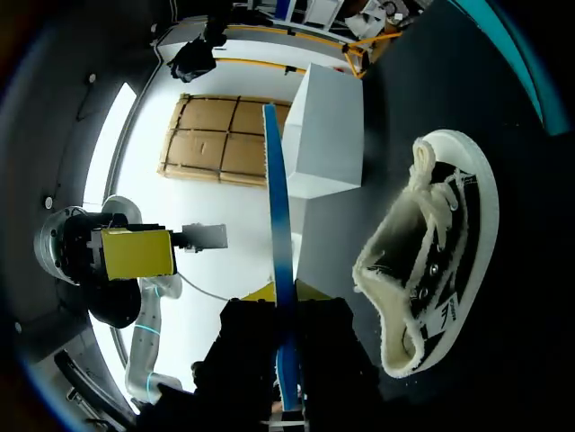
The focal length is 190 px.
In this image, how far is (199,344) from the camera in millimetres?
1390

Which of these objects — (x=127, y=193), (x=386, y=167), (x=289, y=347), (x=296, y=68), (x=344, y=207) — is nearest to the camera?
(x=289, y=347)

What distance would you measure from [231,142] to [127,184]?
1166mm

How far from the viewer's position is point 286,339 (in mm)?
79

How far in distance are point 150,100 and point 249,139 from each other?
1.370 meters

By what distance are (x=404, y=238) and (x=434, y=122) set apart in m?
0.177

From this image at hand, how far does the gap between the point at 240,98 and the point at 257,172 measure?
2.423 ft

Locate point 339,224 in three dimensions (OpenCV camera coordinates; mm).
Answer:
(125, 27, 446)

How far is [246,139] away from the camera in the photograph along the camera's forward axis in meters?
1.434

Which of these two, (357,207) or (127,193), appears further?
(127,193)

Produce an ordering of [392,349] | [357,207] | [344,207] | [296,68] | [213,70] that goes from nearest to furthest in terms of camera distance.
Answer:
[392,349] → [357,207] → [344,207] → [296,68] → [213,70]

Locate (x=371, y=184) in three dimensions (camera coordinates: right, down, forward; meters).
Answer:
(0.158, -0.053, 0.329)

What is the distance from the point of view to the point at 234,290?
4.917 ft

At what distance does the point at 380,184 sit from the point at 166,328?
2.096 m

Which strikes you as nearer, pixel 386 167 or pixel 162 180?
pixel 386 167

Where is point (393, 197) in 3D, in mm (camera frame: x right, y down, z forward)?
(165, -24, 261)

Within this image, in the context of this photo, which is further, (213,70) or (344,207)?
(213,70)

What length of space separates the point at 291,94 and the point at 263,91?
27.1 cm

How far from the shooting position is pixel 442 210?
0.340ft

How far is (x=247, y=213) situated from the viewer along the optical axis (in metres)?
1.539

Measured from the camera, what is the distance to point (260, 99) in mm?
1466

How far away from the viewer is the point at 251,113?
4.747 ft

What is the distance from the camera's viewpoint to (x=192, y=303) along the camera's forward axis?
4.663 feet
